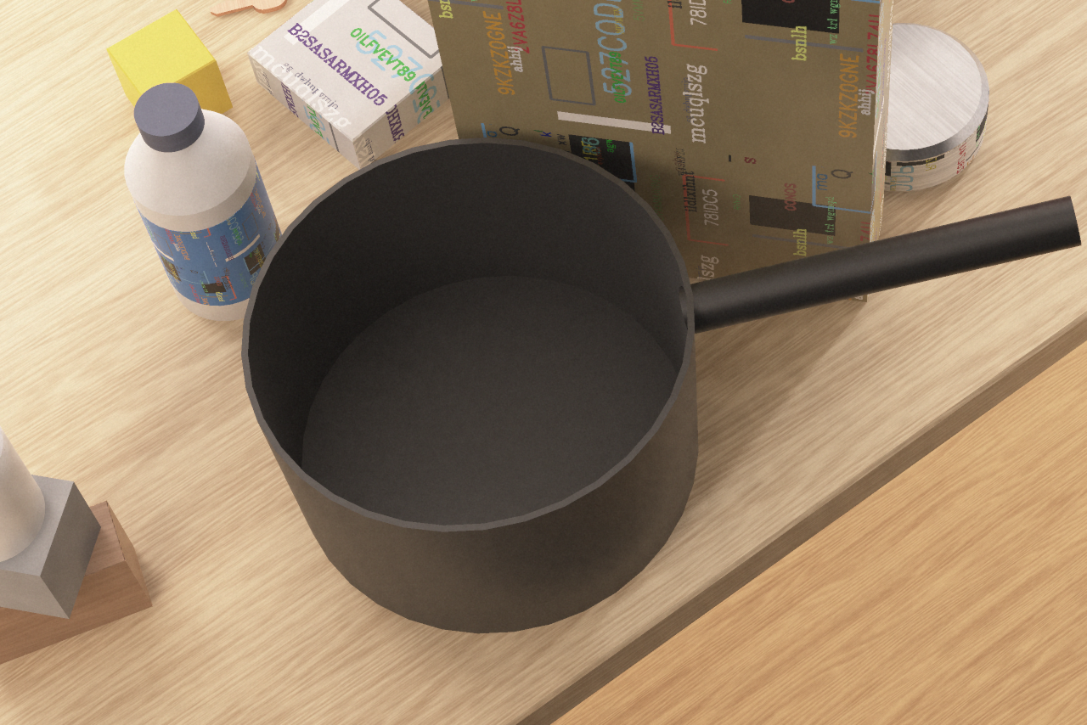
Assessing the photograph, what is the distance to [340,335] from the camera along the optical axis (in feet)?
3.751

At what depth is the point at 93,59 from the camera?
126.5 cm

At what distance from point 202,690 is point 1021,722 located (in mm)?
920

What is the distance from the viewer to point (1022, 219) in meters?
0.992

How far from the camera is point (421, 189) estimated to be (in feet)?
3.600

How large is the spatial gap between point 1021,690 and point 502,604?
35.01 inches

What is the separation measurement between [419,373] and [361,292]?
49mm

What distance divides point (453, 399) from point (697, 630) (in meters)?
0.791

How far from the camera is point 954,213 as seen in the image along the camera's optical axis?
116.4 cm

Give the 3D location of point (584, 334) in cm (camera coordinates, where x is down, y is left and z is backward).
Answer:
(-1.4, -2.0, -114.5)

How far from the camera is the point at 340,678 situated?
1.072 metres

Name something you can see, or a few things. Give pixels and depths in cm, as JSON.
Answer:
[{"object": "bottle", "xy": [199, 200], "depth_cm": 108.8}, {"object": "pot", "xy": [520, 369], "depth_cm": 113.9}]

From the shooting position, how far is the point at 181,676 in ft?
3.545

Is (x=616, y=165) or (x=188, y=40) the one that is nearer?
(x=616, y=165)

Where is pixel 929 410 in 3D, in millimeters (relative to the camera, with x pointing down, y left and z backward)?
(23, -183, -1111)

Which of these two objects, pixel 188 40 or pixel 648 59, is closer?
pixel 648 59

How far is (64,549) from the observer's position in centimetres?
102.7
